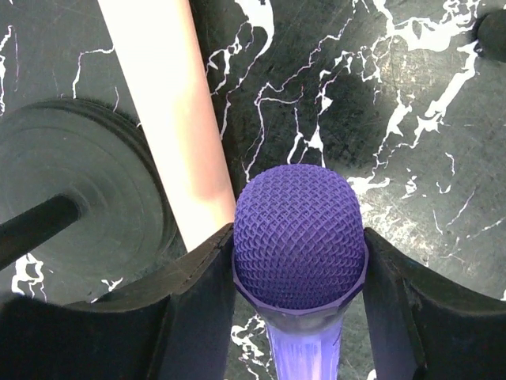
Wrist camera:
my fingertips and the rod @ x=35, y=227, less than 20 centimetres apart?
yep
